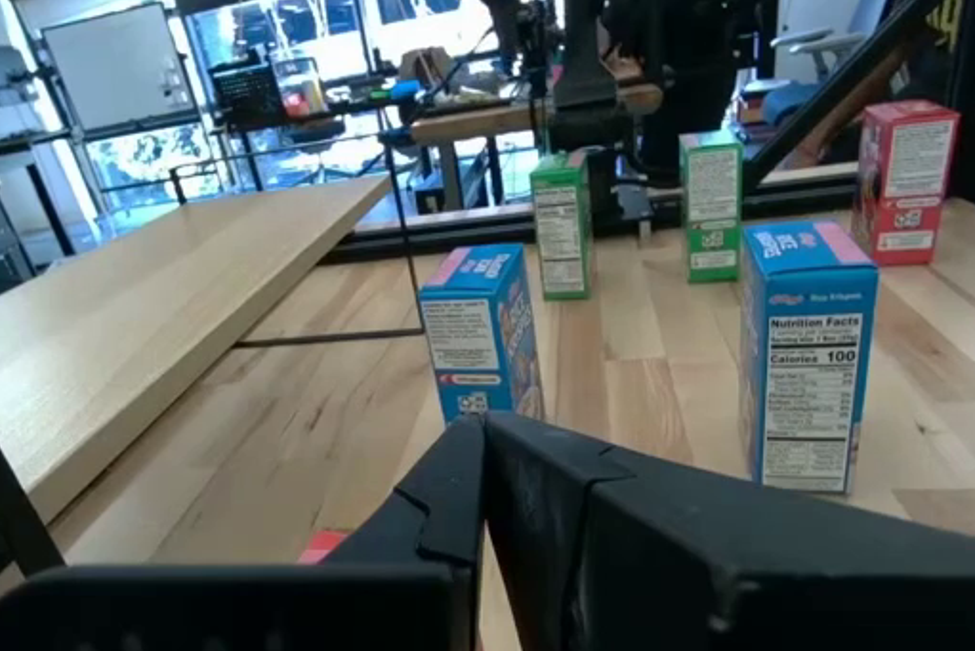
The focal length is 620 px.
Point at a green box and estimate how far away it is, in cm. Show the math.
Pixel: (710, 149)
Edges: (711, 133), (717, 279)
Size in pixels = √((717 − 711)² + (279 − 133)²) = 146 px
Real size ≈ 12.7 cm
Depth = focal length × real size ÷ size in pixels = 620 × 12.7 ÷ 146 = 53.9 cm
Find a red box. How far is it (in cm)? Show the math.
Pixel: (909, 134)
Edges: (893, 264), (913, 101)
Size in pixels = √((913 − 893)² + (264 − 101)²) = 164 px
Real size ≈ 12.9 cm
Depth = focal length × real size ÷ size in pixels = 620 × 12.9 ÷ 164 = 48.8 cm
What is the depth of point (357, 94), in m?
3.351
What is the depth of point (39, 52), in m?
3.543
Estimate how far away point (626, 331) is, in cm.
50.2
